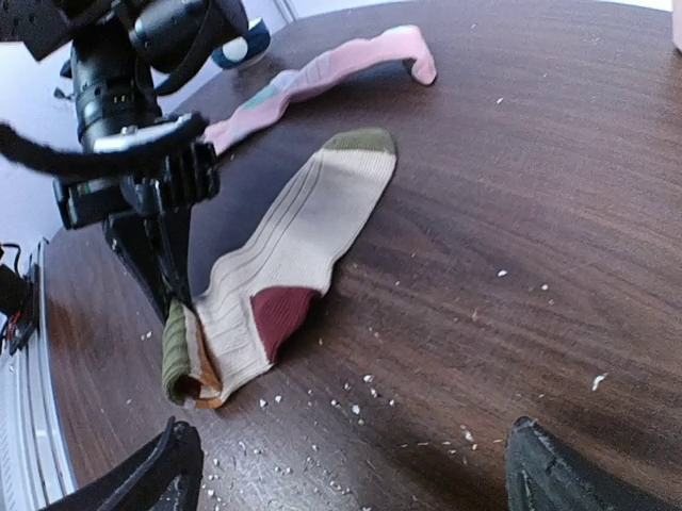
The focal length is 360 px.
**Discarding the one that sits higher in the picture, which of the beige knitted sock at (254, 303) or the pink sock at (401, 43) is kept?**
the beige knitted sock

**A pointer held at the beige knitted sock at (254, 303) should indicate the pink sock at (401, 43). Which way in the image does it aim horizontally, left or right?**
right

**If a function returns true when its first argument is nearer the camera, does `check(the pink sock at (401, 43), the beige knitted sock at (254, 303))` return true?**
no

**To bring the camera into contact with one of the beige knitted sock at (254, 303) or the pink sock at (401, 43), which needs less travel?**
the beige knitted sock

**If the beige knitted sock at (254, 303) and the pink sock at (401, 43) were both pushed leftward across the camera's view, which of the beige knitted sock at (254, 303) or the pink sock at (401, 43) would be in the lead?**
the beige knitted sock

